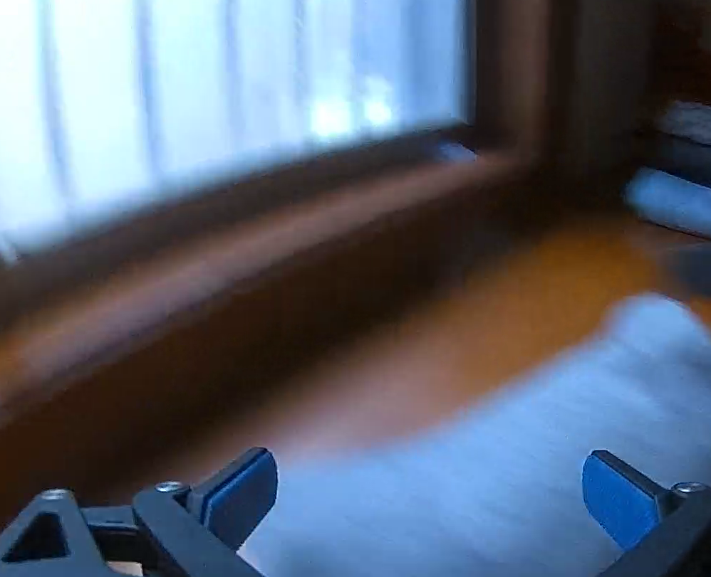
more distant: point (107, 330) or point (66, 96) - point (66, 96)
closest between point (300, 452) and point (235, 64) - point (300, 452)
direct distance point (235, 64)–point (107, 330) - 12.1 inches
